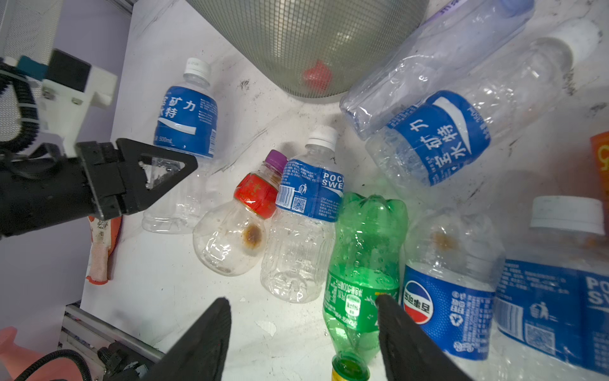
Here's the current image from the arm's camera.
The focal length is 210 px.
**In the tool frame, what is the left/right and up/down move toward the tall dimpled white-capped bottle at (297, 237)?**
left by 0.2 cm, down by 4.2 cm

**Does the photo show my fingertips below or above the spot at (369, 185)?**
below

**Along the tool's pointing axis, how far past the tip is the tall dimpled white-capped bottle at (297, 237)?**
9.4 cm

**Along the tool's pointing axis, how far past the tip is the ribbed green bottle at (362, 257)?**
6.8 cm

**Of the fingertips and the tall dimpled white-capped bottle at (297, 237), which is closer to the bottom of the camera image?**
the fingertips

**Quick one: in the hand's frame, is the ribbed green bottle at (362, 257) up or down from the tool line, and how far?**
down by 4.0 cm

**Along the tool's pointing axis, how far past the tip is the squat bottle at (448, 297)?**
3.3 cm

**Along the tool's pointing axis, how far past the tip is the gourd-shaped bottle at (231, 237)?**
11.0 cm

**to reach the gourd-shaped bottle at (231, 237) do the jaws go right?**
no

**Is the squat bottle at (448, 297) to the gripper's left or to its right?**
right

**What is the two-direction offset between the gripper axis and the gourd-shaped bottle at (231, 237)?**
left by 6.9 cm, down by 5.5 cm

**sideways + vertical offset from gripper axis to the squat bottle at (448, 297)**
right by 10.0 cm, down by 4.0 cm

